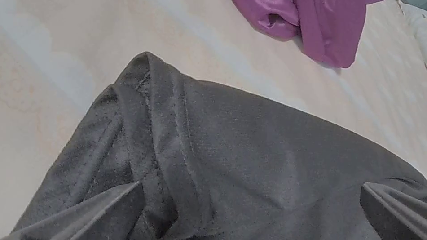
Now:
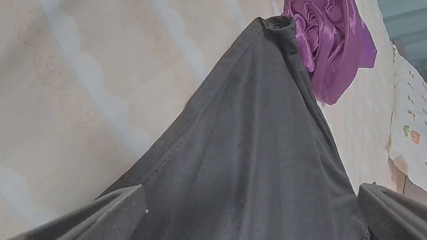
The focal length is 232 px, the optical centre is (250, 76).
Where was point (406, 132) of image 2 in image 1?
out of view
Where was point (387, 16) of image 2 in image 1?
out of view
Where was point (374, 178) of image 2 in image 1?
out of view
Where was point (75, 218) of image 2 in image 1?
on the gripper
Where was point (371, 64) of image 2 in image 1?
out of view
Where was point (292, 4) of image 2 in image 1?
out of view
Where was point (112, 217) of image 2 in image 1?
on the gripper
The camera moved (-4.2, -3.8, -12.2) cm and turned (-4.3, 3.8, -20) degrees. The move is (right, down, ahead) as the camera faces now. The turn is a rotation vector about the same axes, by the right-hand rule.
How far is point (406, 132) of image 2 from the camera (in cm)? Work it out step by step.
Match in image 1: out of view, so can't triangulate
Depth ≈ 67.5 cm
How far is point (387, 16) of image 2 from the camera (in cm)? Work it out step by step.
Match in image 1: out of view, so can't triangulate
Depth ≈ 134.5 cm
